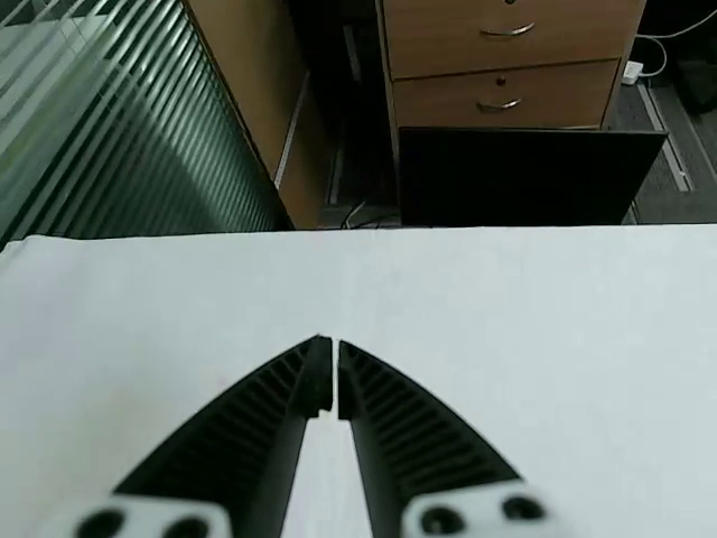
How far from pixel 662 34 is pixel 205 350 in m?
1.790

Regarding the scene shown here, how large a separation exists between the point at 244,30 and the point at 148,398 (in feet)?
3.106

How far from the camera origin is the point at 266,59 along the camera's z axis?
122.6cm

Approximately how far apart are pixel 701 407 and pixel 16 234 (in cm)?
72.7

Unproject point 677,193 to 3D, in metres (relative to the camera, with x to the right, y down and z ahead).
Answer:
(0.816, -0.198, 1.299)

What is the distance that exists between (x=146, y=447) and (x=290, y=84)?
1.179m

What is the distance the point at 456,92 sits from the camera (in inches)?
45.99

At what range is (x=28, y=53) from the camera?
63.7 centimetres

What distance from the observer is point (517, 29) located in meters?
1.033

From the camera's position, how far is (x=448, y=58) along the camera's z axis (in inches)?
43.38

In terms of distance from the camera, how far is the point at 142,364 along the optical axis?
436 mm

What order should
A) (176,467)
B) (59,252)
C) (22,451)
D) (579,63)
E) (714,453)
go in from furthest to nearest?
1. (579,63)
2. (59,252)
3. (22,451)
4. (714,453)
5. (176,467)

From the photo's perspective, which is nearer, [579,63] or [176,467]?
[176,467]

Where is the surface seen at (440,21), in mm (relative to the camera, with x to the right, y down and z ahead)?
(168, -508, 1038)

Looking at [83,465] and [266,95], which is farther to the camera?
[266,95]

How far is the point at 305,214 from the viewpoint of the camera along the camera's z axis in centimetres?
149.2

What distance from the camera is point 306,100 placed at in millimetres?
1489

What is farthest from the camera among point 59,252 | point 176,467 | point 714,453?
point 59,252

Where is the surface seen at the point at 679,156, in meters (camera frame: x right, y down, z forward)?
(0.867, -0.309, 1.371)

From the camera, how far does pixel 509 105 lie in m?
1.177

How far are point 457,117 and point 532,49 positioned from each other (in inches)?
8.70

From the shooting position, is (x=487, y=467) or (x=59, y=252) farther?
(x=59, y=252)

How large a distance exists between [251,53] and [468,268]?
36.29 inches
